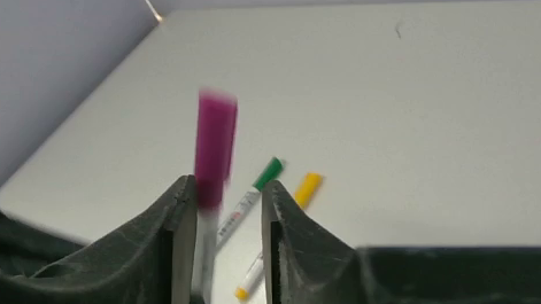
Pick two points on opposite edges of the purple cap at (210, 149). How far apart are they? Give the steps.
Actual size: about 1.1 cm
Edges: (197, 149), (231, 151)
Size in pixels = sqrt((231 - 197)^2 + (151 - 149)^2) = 34 px
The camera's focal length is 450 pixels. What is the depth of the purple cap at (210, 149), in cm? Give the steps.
Distance = focal length * actual size / size in pixels = 450 * 1.1 / 34 = 14.6 cm
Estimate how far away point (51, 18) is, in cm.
76.9
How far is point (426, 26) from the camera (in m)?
0.545
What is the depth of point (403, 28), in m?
0.561
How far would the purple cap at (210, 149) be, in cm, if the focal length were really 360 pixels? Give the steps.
Distance = focal length * actual size / size in pixels = 360 * 1.1 / 34 = 11.6 cm
